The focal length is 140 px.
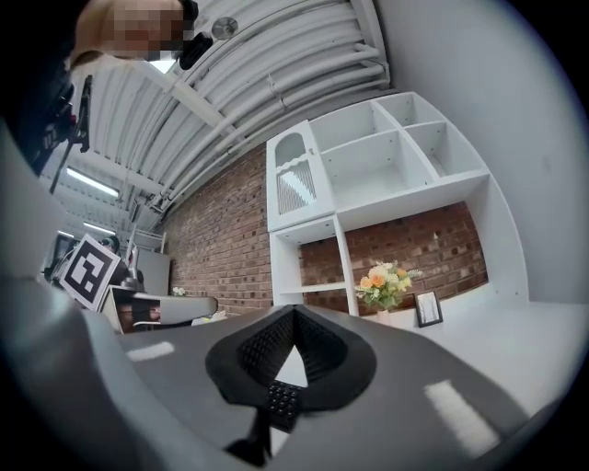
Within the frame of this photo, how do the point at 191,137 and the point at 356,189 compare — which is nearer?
the point at 356,189

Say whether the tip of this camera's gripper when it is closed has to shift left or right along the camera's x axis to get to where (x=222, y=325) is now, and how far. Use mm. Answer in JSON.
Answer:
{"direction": "left", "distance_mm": 36}

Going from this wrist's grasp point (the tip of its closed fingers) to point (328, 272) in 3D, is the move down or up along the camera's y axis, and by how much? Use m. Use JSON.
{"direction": "down", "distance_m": 0.142}

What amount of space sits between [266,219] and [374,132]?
940mm

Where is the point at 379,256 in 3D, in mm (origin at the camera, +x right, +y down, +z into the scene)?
(414, 100, 626)

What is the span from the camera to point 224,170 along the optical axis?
5.250 feet

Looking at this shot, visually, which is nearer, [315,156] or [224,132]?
[315,156]

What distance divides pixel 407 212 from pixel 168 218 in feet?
11.934

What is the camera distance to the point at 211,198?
5.059ft

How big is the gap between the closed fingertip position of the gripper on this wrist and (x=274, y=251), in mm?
453

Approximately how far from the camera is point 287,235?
1.906 ft

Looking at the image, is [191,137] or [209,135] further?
[191,137]

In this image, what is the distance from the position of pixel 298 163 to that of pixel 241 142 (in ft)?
3.804

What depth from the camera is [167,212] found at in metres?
2.307

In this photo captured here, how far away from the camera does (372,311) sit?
571 mm

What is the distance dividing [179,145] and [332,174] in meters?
2.190

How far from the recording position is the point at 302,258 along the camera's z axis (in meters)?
0.802

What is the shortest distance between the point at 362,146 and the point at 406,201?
31.5 cm

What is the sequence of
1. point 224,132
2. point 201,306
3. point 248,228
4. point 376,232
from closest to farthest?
point 201,306
point 376,232
point 248,228
point 224,132

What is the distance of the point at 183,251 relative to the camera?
1564 mm

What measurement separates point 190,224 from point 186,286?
0.818 m

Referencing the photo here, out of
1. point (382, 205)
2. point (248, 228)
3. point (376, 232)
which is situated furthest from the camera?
point (248, 228)

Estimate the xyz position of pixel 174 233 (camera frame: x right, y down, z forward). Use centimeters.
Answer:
(-203.0, -4.6, 190.9)

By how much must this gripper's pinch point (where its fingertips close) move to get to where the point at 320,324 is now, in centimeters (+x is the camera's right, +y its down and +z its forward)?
(2.2, 0.1, -3.1)

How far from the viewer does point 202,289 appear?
117.3 cm

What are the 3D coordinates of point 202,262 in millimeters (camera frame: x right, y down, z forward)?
(-973, 278, 1281)

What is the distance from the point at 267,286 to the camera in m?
0.871
